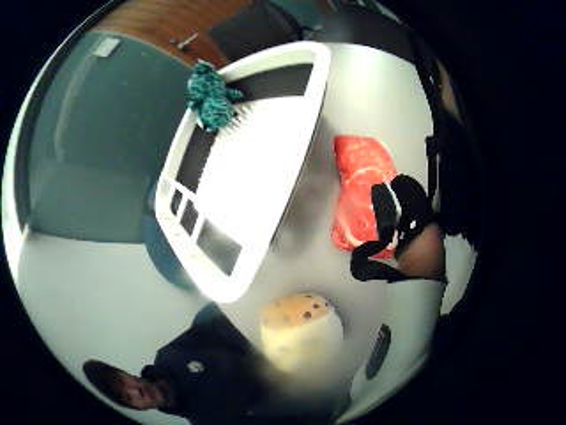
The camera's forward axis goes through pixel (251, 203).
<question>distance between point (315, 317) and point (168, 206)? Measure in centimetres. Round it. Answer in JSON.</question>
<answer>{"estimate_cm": 34}</answer>
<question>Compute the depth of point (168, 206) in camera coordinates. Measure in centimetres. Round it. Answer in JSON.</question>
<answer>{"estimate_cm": 29}</answer>
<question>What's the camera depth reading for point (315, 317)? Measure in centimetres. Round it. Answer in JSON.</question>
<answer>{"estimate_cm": 11}</answer>
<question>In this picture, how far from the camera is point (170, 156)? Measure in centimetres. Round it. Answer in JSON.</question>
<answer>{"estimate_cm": 26}</answer>
